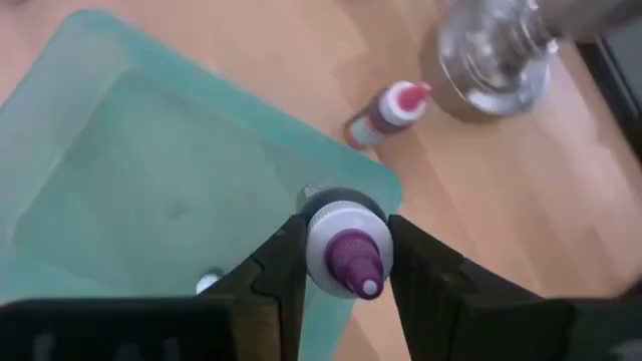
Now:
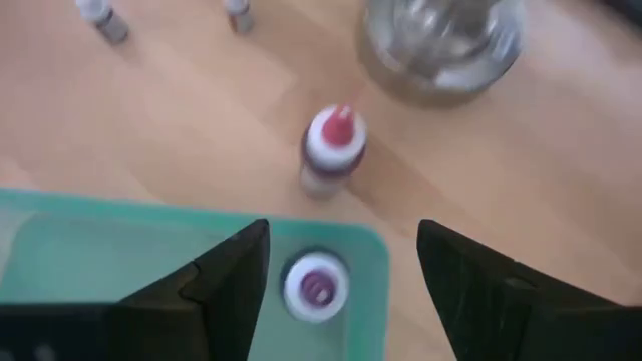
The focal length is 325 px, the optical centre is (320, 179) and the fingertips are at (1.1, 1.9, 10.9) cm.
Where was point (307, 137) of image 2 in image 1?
[382, 96]
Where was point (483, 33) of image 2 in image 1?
[516, 78]
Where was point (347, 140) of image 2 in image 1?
[413, 107]
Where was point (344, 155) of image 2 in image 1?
[406, 117]
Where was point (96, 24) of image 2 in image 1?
out of view
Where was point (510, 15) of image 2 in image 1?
[539, 74]
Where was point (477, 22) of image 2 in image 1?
[515, 68]
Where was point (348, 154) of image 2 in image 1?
[408, 117]
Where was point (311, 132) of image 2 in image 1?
[389, 93]
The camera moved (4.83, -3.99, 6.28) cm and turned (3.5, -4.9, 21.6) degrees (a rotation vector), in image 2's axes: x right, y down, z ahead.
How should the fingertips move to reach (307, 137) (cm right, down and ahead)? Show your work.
Same point in image 1: (382, 96)
Lens distortion: small
With the camera's turn undone = (382, 96) rotated by (-3.5, 4.9, -21.6) degrees = (378, 93)
Disparity in x = 378 - 307 = 71 px
Pixels from centre = 378 - 320 = 58 px
Depth = (focal length × move right - pixels from centre × move ahead) / disparity = (325 × 4.83 - 58 × 6.28) / 71 = (1569.75 - 364.24) / 71 = 1205.51 / 71 = 17.0 cm
Right of the camera = (x - centre x) × depth / focal length = (307 - 320) × 17.0 / 325 = -0.7 cm
Down from the camera = (y - centre y) × depth / focal length = (137 - 179) × 17.0 / 325 = -2.2 cm
Offset = (right, down, depth) - fingertips = (-0.7, -2.2, 17.0) - (1.1, 1.9, 10.9) = (-1.8, -4.1, 6.1) cm
Between the fingers? no
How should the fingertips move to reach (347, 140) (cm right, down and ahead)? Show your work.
Same point in image 1: (413, 107)
Lens distortion: small
With the camera's turn undone = (413, 107) rotated by (-3.5, 4.9, -21.6) degrees = (412, 91)
Disparity in x = 412 - 347 = 65 px
Pixels from centre = 412 - 320 = 92 px
Depth = (focal length × move right - pixels from centre × move ahead) / disparity = (325 × 4.83 - 92 × 6.28) / 65 = (1569.75 - 577.76) / 65 = 991.99 / 65 = 15.3 cm
Right of the camera = (x - centre x) × depth / focal length = (347 - 320) × 15.3 / 325 = 1.3 cm
Down from the camera = (y - centre y) × depth / focal length = (140 - 179) × 15.3 / 325 = -1.8 cm
Offset = (right, down, depth) - fingertips = (1.3, -1.8, 15.3) - (1.1, 1.9, 10.9) = (0.2, -3.7, 4.4) cm
Between the fingers? no
